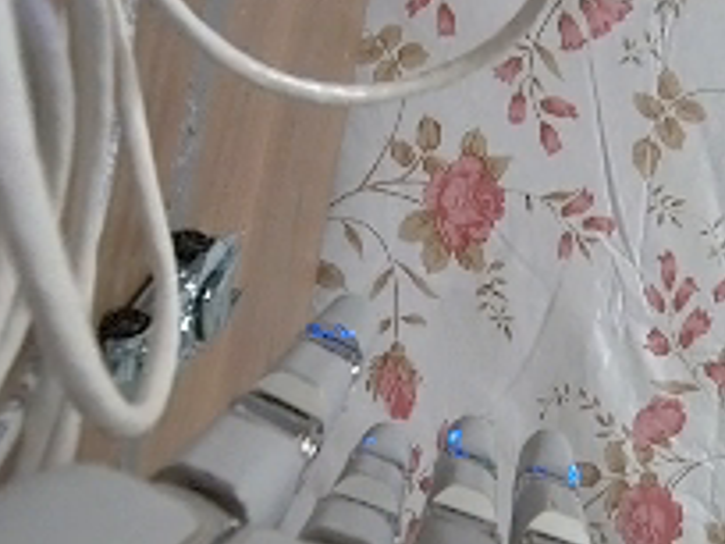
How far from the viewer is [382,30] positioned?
0.58m

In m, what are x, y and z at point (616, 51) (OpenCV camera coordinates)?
(0.181, -0.141, 0.561)

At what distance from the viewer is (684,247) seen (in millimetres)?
537

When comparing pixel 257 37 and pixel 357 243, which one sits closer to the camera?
pixel 257 37

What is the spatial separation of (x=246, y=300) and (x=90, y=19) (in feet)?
0.82

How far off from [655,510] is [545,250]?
18.6 centimetres

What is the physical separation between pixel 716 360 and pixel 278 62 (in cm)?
34.8

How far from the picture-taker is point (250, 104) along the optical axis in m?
0.35

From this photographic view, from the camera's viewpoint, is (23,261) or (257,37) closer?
(23,261)

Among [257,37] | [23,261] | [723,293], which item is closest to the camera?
[23,261]

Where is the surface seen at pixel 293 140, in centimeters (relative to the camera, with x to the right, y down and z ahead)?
(-3.1, -5.8, 42.5)

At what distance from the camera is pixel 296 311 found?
49.5 cm

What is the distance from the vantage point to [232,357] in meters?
0.37

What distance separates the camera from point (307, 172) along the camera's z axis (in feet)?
1.56

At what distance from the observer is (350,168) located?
1.859 feet

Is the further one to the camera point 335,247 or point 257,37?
point 335,247

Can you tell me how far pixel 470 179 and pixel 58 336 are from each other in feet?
1.56

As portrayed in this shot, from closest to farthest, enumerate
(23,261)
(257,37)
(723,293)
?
1. (23,261)
2. (257,37)
3. (723,293)

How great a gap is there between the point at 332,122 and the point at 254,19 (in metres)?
0.18

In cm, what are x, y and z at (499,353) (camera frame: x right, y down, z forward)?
(9.7, 5.3, 54.0)

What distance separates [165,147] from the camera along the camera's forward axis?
266 mm

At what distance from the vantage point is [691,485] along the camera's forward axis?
51.4 centimetres
